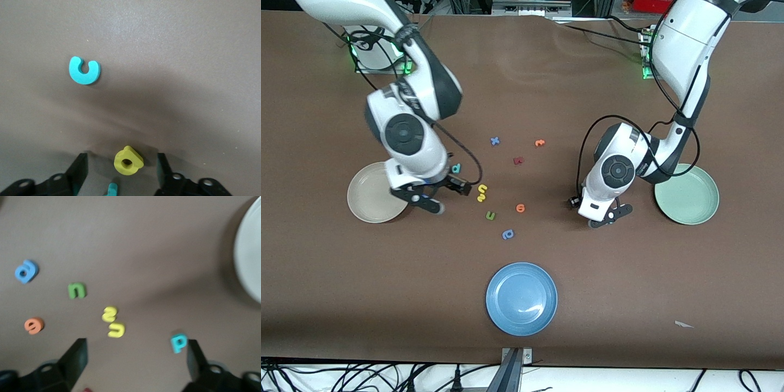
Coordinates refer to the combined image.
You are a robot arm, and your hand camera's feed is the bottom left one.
How far is it from the green letter located at (77,290) over to the orange letter located at (34,325) (cm)? Return JSON.
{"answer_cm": 9.1}
Before the grasp: does the green letter located at (77,290) fit within a 6 cm grip aperture? Return JSON.
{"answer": true}
distance from camera to the blue letter located at (26,271) (cm)? Return JSON.
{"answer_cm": 28.1}
